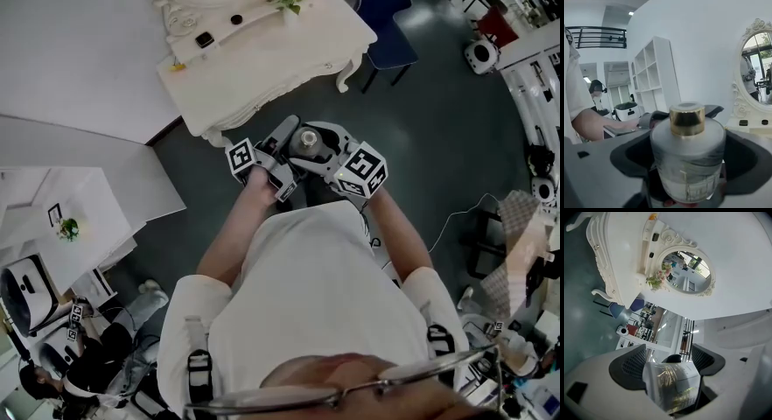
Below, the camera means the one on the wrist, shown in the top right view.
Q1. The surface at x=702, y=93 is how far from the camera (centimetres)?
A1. 91.0

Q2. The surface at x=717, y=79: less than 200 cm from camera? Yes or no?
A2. yes

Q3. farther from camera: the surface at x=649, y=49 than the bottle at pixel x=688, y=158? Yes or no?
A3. yes

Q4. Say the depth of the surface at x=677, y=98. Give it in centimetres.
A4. 119.0

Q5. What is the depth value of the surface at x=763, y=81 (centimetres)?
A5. 42.2

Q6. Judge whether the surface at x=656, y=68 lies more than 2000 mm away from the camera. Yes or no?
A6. no

